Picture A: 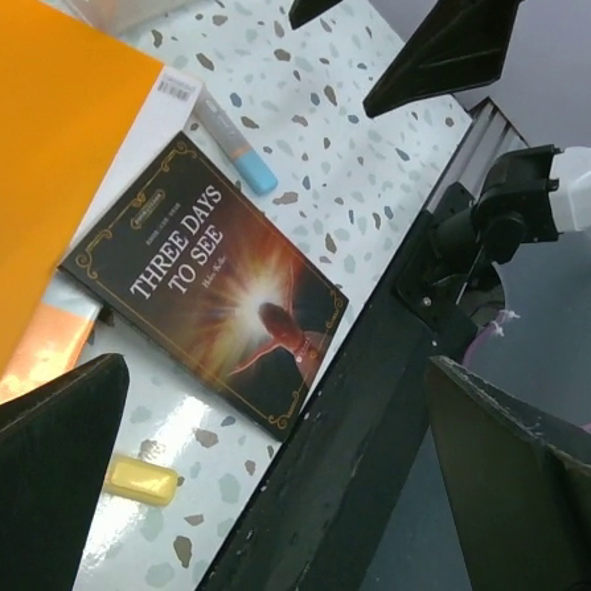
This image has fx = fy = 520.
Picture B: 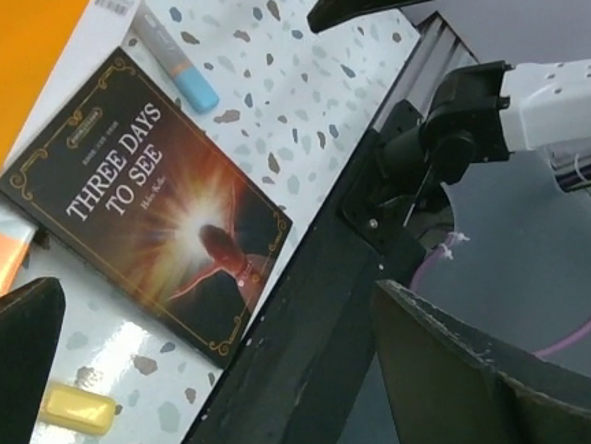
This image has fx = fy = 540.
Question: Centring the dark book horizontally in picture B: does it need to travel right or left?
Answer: right

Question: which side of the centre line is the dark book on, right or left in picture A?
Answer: left

